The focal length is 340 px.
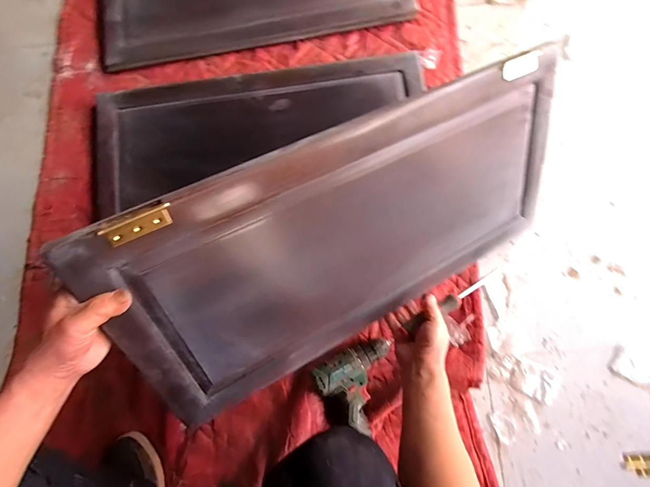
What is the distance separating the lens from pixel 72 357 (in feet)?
1.083

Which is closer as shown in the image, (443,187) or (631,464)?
(443,187)

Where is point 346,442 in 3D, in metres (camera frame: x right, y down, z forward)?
(0.021, 0.202, 0.346)

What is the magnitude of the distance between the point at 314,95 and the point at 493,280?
530 millimetres

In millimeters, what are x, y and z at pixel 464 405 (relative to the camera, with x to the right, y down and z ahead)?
(260, 306, 651)

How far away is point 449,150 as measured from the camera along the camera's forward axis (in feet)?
1.655

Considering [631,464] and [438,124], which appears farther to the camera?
[631,464]

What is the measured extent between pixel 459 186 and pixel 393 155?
15.5 cm

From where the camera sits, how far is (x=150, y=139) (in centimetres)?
71.0

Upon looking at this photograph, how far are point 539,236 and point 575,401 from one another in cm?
31.7

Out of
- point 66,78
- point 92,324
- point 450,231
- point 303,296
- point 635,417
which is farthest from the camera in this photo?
point 66,78

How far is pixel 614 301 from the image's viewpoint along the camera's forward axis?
67.6 centimetres

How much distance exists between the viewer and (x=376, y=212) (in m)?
0.486

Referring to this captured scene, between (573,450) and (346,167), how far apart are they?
2.219ft

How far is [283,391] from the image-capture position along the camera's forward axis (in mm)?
640

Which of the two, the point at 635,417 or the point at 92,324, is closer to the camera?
the point at 92,324

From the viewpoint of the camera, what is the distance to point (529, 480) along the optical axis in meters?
0.638

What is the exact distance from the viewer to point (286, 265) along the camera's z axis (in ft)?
1.476

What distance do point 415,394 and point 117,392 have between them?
0.569 metres

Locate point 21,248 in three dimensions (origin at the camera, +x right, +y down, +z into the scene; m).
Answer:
(-0.664, 0.011, 0.700)

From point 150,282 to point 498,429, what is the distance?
0.656 meters

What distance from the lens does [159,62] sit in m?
0.748

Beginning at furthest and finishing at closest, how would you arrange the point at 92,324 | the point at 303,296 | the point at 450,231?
the point at 450,231
the point at 303,296
the point at 92,324
